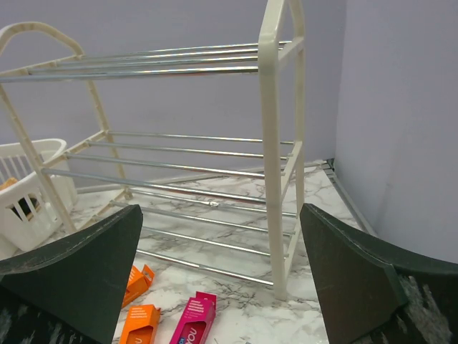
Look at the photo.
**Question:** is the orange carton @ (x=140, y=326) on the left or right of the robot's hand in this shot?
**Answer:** Left.

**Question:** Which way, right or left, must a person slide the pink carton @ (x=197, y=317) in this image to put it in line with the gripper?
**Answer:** Right.

